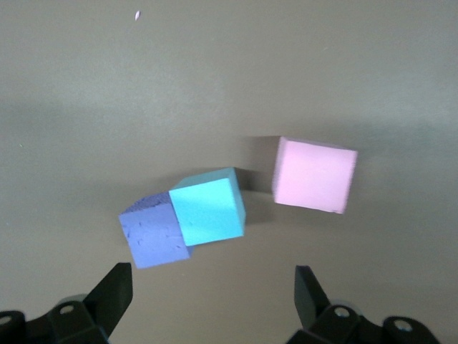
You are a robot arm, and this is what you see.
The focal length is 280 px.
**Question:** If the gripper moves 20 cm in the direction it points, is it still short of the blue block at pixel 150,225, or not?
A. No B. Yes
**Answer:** A. No

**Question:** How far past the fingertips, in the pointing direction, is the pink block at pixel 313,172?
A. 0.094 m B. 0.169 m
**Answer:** A. 0.094 m

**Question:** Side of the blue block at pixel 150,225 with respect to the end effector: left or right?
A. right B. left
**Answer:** B. left

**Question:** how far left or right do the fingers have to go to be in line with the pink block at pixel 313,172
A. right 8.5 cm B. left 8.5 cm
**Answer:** A. right 8.5 cm

